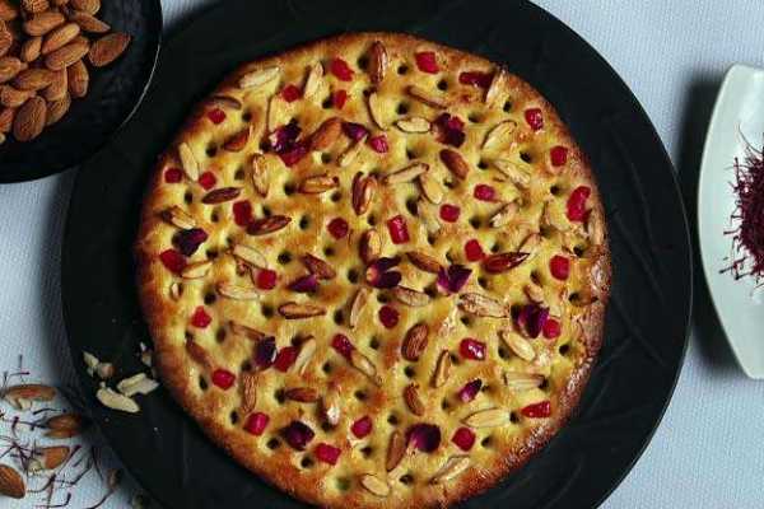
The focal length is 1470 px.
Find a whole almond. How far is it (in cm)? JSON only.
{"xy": [301, 311], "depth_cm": 70.3}
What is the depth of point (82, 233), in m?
0.723
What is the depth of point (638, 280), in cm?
73.5
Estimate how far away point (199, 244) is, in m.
0.710
